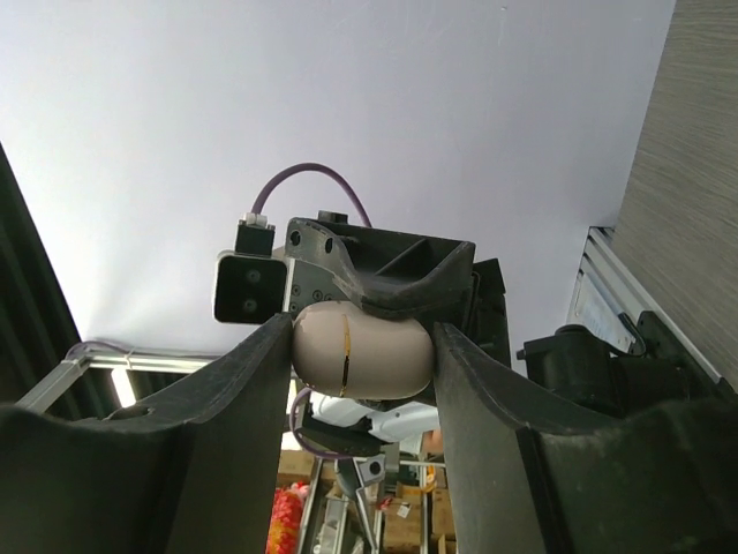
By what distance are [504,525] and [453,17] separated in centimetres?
61.7

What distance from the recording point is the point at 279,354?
0.123m

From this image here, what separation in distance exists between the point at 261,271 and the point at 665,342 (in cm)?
42.0

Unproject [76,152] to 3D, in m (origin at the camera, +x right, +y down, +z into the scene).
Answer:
(-0.449, -0.188, 0.682)

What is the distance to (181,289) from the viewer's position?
793mm

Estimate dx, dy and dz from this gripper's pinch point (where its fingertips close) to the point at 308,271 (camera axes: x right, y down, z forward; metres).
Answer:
(-0.031, -0.020, 0.099)

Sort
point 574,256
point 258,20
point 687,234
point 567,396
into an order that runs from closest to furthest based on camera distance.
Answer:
point 567,396
point 687,234
point 258,20
point 574,256

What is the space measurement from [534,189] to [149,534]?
67.7 cm

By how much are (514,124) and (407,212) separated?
19.6 cm

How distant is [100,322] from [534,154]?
814 millimetres

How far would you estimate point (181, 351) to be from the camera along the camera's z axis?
0.866 meters

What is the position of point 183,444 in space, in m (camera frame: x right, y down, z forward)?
(-0.025, 0.023, 0.061)

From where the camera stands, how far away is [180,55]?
606 millimetres

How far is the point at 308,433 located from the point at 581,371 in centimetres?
28.8

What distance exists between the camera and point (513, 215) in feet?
2.235

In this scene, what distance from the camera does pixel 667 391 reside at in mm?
404

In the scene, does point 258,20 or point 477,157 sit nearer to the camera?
point 258,20

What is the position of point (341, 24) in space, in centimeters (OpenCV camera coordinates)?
(-3.7, -32.3, 57.7)

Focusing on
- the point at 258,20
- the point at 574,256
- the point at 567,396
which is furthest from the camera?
the point at 574,256

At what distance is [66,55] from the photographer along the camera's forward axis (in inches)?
24.24

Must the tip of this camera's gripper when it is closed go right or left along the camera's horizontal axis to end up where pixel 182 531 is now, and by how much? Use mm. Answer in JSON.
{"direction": "left", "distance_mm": 25}

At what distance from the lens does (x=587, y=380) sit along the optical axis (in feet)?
1.305

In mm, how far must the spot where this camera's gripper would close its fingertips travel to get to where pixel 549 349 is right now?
333

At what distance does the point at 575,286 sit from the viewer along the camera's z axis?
726 millimetres

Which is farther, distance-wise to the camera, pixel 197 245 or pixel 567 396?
pixel 197 245

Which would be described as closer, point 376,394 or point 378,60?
point 376,394

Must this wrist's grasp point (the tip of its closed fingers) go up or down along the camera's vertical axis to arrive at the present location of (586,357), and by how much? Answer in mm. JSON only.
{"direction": "down", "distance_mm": 56}
